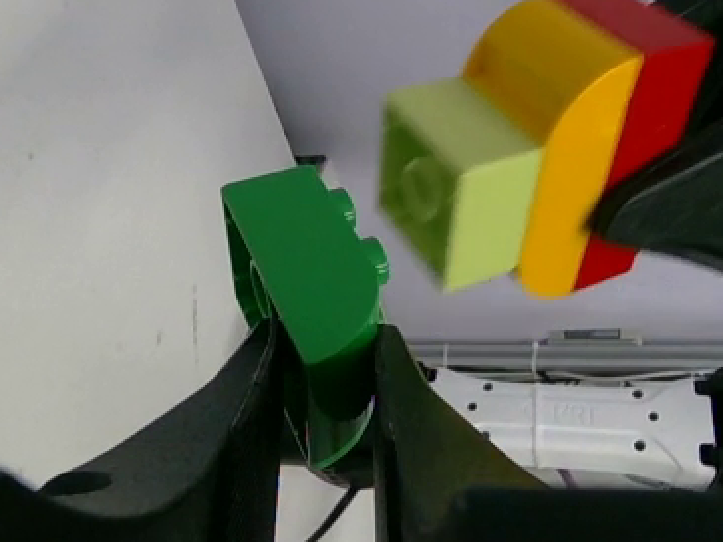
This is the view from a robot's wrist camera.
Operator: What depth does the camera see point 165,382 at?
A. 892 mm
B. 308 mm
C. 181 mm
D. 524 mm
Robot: D
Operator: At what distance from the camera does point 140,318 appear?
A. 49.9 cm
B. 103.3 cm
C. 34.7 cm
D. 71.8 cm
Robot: A
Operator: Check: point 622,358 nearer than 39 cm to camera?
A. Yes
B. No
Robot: B
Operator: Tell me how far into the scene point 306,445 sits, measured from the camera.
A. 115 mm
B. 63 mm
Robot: A
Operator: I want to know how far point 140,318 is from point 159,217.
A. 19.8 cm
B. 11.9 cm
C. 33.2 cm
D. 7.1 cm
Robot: D
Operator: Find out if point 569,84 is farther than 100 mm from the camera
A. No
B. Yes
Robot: B
